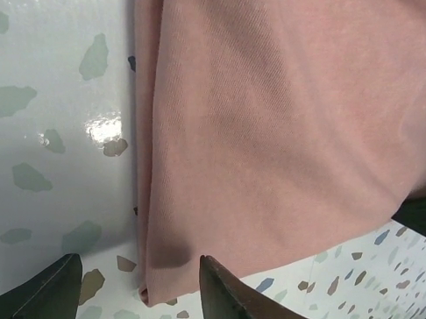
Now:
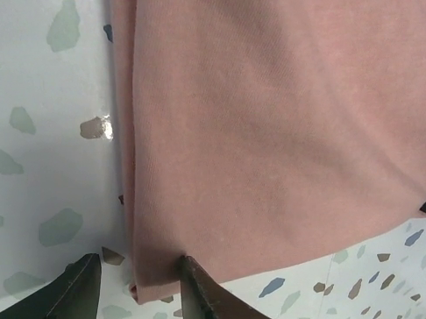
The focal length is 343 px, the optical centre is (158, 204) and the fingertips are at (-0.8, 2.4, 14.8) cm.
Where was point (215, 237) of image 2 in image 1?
[218, 241]
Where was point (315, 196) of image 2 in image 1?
[304, 204]
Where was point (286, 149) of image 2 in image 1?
[281, 163]
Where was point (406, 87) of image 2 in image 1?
[379, 107]
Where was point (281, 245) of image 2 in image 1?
[274, 248]
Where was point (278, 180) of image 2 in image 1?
[273, 190]
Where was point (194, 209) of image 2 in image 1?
[201, 216]
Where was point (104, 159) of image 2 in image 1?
[123, 175]
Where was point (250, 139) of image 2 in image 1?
[250, 155]
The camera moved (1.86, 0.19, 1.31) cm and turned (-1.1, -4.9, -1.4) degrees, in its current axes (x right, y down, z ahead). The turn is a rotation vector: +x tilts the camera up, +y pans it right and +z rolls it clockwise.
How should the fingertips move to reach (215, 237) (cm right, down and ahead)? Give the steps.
In image 1: (218, 241)
Lens distortion: small
Without the rotation = (218, 241) rotated by (1.1, 4.9, 1.4) degrees = (248, 237)
Parallax in x = 248 - 215 = 33 px
Pixels from centre = 248 - 158 = 90 px
Depth = (focal length * move right - pixels from centre * move ahead) / parallax = (343 * 1.86 - 90 * 1.31) / 33 = (637.98 - 117.9) / 33 = 520.08 / 33 = 15.8 cm
Right of the camera = (x - centre x) * depth / focal length = (215 - 158) * 15.8 / 343 = 2.6 cm
Down from the camera = (y - centre y) * depth / focal length = (237 - 204) * 15.8 / 343 = 1.5 cm
Offset = (right, down, depth) - fingertips = (2.6, 1.5, 15.8) - (-0.8, 2.4, 14.8) = (3.4, -0.9, 1.0) cm
Would the fingertips close on that exact spot? maybe
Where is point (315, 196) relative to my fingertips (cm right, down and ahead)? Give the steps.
In image 1: (304, 204)
Lens distortion: small
Without the rotation = (304, 204) rotated by (1.1, 4.9, 1.4) degrees = (340, 201)
Parallax in x = 340 - 315 = 25 px
Pixels from centre = 340 - 158 = 182 px
Depth = (focal length * move right - pixels from centre * move ahead) / parallax = (343 * 1.86 - 182 * 1.31) / 25 = (637.98 - 238.42) / 25 = 399.56 / 25 = 16.0 cm
Right of the camera = (x - centre x) * depth / focal length = (315 - 158) * 16.0 / 343 = 7.3 cm
Down from the camera = (y - centre y) * depth / focal length = (196 - 204) * 16.0 / 343 = -0.4 cm
Offset = (right, down, depth) - fingertips = (7.3, -0.4, 16.0) - (-0.8, 2.4, 14.8) = (8.1, -2.8, 1.2) cm
Would the fingertips close on that exact spot? no
